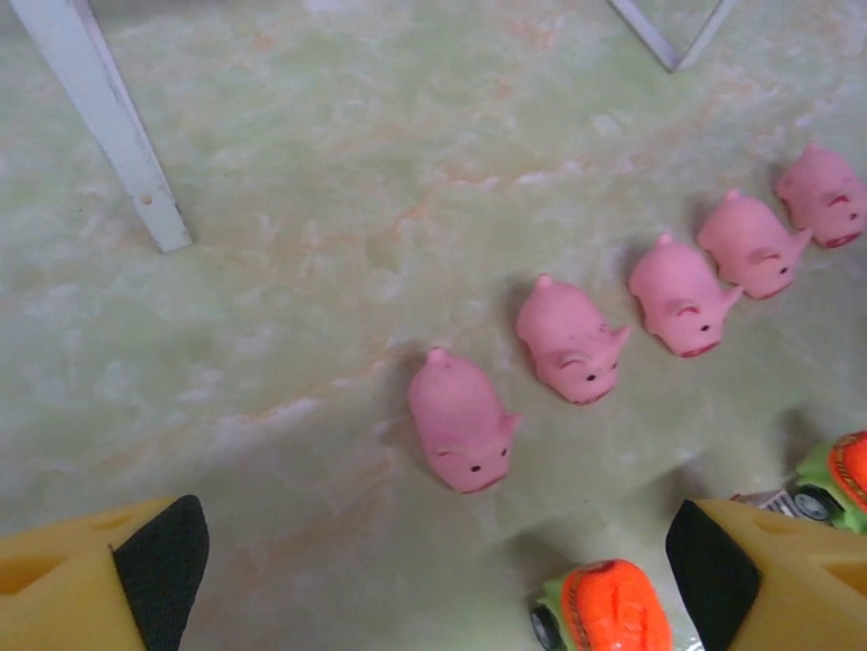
teleop here, will the pink pig located at (571, 339) fit between the pads at 2 cm open? Answer yes or no.
no

How distant is the white shelf leg located at (61, 26) from the pink pig located at (571, 339)?
The distance from the pink pig located at (571, 339) to the white shelf leg located at (61, 26) is 17 cm.

